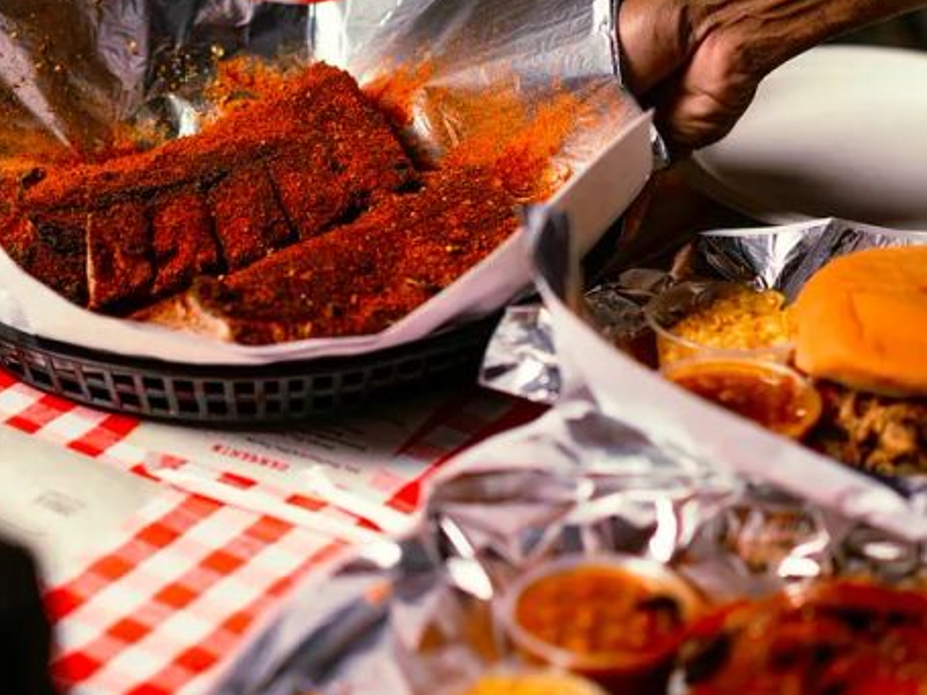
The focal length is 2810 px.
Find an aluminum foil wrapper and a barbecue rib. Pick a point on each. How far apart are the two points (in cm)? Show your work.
Aluminum foil wrapper: pixel (164, 62), depth ~ 122.8 cm
Barbecue rib: pixel (206, 194), depth ~ 112.5 cm
Offset across the image ~ 6.2 cm
Depth offset = 122.8 - 112.5 = 10.3 cm
Straight-line distance = sqrt(offset across the image**2 + depth offset**2) = sqrt(6.2**2 + 10.3**2) = 12.0 cm
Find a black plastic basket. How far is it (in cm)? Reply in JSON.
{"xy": [210, 380], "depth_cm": 100.9}
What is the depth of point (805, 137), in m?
1.201
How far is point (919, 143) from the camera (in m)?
1.202
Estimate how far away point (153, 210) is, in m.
1.111
